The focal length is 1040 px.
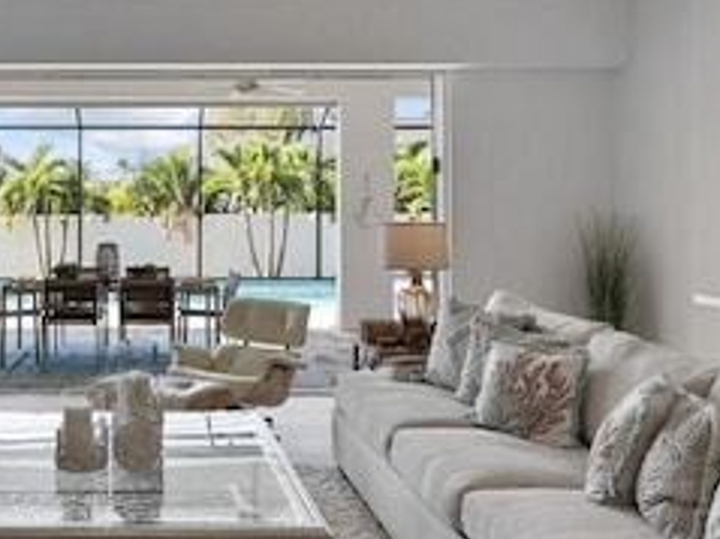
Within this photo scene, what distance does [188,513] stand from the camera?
3105mm

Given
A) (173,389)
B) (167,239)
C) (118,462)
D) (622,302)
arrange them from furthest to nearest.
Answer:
(167,239)
(622,302)
(173,389)
(118,462)

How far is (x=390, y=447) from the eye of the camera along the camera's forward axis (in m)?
4.24

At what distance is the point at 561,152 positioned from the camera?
762 centimetres

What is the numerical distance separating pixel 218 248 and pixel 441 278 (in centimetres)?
575

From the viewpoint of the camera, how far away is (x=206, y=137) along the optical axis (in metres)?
12.8

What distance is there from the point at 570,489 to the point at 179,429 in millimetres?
1542

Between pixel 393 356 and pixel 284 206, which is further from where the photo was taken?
pixel 284 206

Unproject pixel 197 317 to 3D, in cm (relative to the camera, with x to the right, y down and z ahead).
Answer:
(-157, 46, 997)

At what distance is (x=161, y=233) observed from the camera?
42.0ft

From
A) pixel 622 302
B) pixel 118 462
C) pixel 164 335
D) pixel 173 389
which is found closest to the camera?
pixel 118 462

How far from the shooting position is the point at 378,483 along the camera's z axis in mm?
4366

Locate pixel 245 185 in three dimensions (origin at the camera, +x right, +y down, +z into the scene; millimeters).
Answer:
(-1427, -1042, 12870)

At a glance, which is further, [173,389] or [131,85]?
[131,85]

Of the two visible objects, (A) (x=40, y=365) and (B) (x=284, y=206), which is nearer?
(A) (x=40, y=365)

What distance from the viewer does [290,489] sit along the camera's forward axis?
3.43 meters

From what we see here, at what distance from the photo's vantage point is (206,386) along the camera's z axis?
5325 mm

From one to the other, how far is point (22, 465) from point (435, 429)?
1.60 meters

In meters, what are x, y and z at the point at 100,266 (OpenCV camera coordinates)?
(-2.25, -0.02, 8.87)

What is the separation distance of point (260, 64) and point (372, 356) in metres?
2.05

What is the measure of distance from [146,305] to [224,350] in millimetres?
2493

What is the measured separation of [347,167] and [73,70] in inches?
170

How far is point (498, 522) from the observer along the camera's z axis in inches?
125
